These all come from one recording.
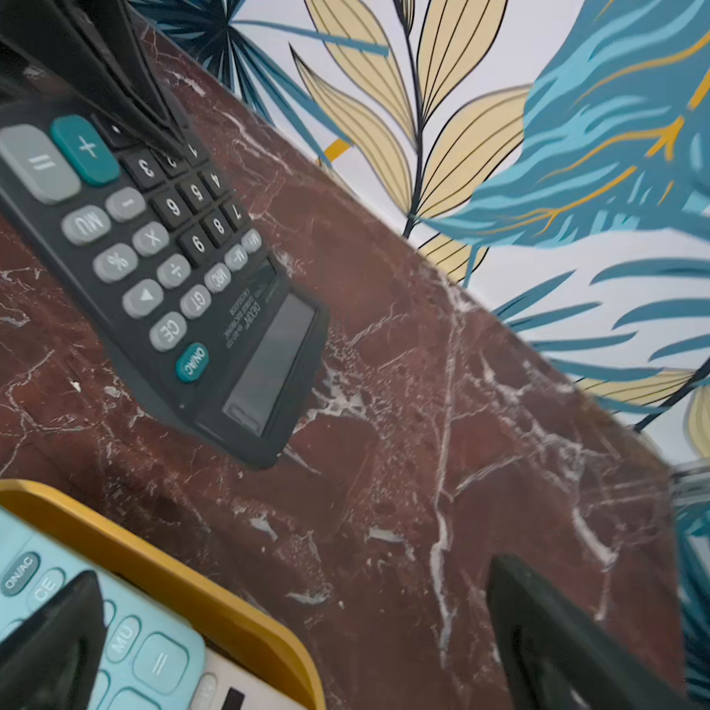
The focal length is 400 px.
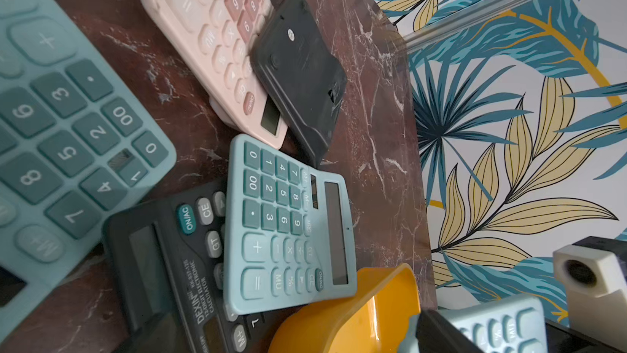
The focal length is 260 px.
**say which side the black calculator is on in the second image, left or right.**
Left

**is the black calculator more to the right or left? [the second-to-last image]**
Left

